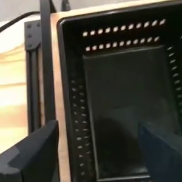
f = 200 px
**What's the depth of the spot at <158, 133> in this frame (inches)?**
3.4 in

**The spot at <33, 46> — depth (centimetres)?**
39.7 cm

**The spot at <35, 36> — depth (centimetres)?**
40.0 cm

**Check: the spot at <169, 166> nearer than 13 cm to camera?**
yes

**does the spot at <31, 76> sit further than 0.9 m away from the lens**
no

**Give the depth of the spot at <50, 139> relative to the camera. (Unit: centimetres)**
8.5 cm

